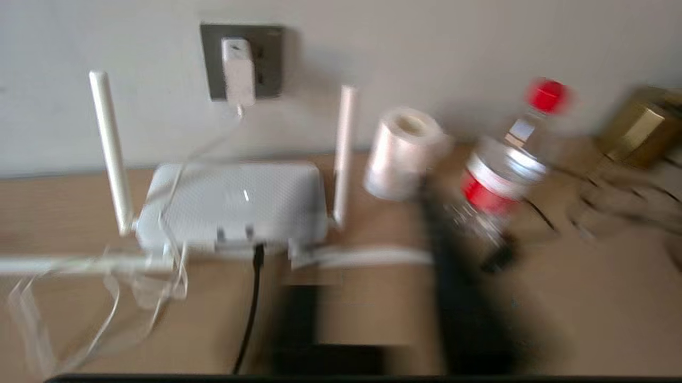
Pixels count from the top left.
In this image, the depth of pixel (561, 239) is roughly 425 millimetres.
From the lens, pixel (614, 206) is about 466 millimetres away.
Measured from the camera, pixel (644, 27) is 483 millimetres away.
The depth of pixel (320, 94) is 441 millimetres.
